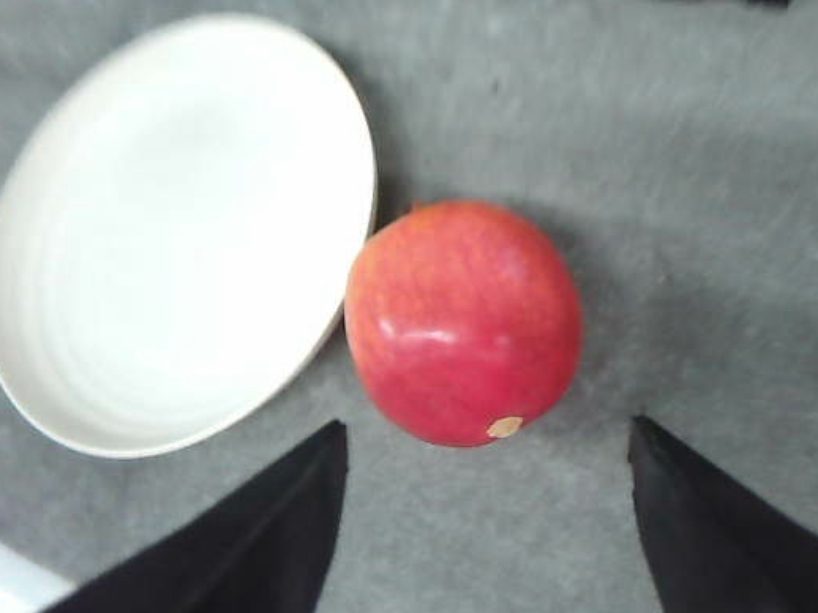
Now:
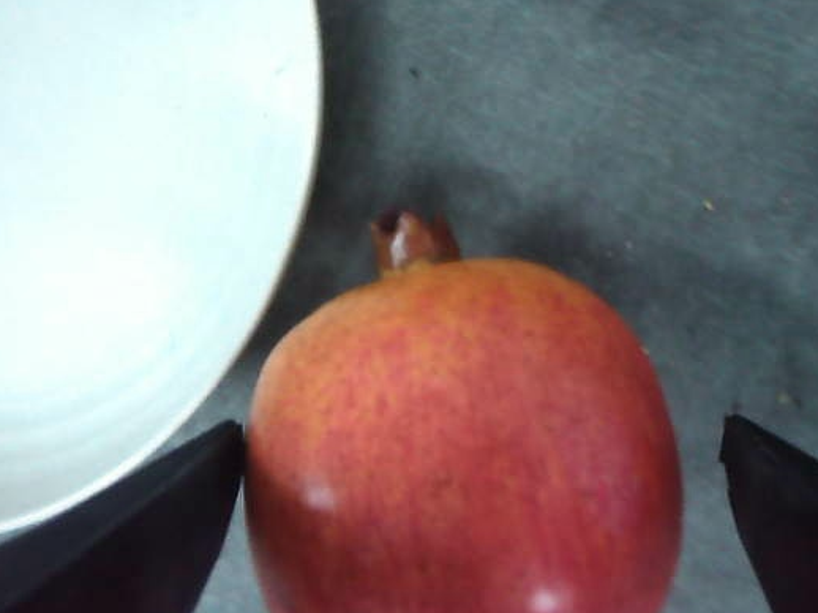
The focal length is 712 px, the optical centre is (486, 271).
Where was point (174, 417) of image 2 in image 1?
[313, 341]
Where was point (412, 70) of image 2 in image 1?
[426, 160]
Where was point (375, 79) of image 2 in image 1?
[408, 171]
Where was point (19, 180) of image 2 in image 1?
[227, 265]
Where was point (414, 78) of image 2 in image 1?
[428, 163]
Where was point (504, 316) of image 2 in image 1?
[455, 203]
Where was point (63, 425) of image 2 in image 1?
[253, 382]
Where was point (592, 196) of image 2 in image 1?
[532, 198]
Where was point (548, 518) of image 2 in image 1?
[477, 264]
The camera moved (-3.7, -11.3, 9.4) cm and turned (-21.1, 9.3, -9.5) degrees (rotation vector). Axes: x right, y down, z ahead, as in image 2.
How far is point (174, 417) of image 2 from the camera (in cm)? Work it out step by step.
In image 1: (313, 341)
Lens distortion: small
Without the rotation = (313, 341) rotated by (21.1, -9.3, 9.5) degrees = (186, 27)
Shift in y = 27 - 417 = -390 px
Pixels from centre = 27 - 271 = -244 px
Depth = (focal length * move down - pixels from centre * move ahead) / shift = (712 * (-11.3) - (-244) * 9.4) / (-390) = (-8045.6 - (-2293.6)) / (-390) = -5752 / (-390) = 14.7 cm
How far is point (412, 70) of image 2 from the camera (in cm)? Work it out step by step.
In image 1: (426, 160)
Lens distortion: small
Without the rotation = (426, 160) rotated by (21.1, -9.3, 9.5) degrees = (336, -168)
Shift in y = -168 - 70 = -238 px
Pixels from centre = -168 - 271 = -439 px
Depth = (focal length * move down - pixels from centre * move ahead) / shift = (712 * (-11.3) - (-439) * 9.4) / (-238) = (-8045.6 - (-4126.6)) / (-238) = -3919 / (-238) = 16.5 cm
